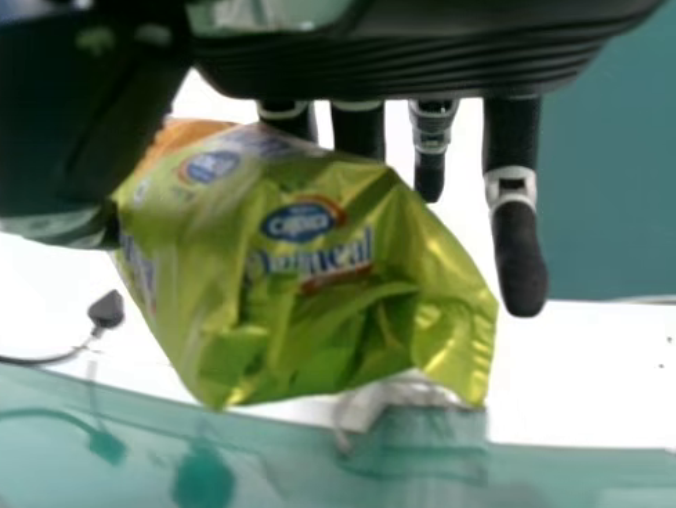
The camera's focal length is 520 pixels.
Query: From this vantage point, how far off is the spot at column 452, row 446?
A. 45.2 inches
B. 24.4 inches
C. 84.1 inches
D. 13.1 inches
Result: D
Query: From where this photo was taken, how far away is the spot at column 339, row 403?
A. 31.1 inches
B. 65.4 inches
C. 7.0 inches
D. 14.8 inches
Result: D
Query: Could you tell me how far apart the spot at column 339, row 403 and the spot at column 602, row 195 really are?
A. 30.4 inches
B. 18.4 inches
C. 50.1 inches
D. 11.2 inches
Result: D
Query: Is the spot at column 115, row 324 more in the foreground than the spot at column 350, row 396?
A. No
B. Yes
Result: A
